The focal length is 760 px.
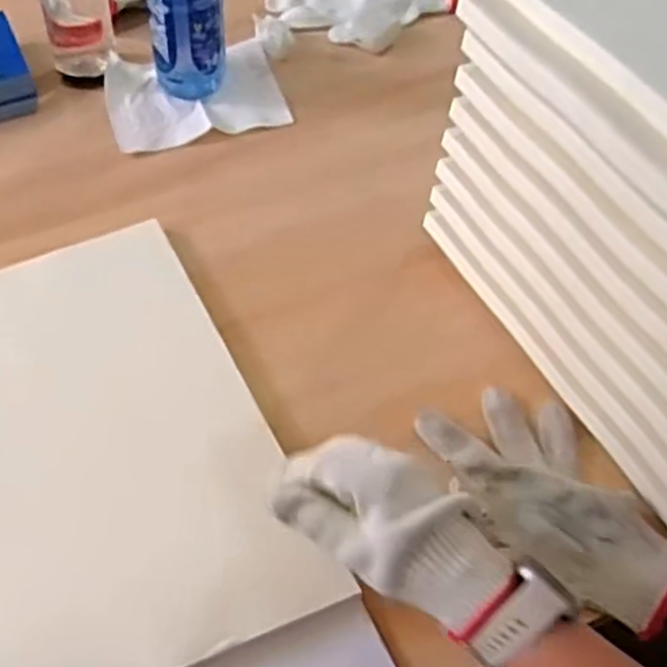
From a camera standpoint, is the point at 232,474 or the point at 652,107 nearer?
the point at 652,107

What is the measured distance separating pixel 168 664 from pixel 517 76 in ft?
1.387

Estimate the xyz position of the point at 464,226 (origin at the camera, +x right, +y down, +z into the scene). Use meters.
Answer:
(0.097, -0.079, 0.632)

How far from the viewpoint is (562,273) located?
54.9 cm

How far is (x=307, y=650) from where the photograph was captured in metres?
0.443

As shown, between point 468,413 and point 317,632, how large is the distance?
201mm

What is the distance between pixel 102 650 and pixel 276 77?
1.957 ft

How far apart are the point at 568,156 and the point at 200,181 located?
0.339 metres

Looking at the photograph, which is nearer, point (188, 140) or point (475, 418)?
point (475, 418)

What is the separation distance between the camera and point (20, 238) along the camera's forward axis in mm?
676

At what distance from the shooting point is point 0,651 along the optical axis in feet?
1.371

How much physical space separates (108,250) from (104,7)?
0.271 metres

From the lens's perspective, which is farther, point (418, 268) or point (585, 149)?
point (418, 268)

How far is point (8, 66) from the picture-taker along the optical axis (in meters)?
0.754

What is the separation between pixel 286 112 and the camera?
30.61 inches

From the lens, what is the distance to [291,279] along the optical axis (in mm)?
646

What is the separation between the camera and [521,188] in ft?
1.834

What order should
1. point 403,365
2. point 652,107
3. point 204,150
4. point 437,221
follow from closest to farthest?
point 652,107
point 403,365
point 437,221
point 204,150

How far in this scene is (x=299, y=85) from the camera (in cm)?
80.6

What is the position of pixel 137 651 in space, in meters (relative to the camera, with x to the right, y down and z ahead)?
(-0.119, 0.195, 0.432)

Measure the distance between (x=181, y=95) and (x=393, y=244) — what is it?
0.286 meters

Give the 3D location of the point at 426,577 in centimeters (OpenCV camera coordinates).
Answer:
(4.8, 12.9, 39.9)

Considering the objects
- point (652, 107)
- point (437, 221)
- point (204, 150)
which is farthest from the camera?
point (204, 150)
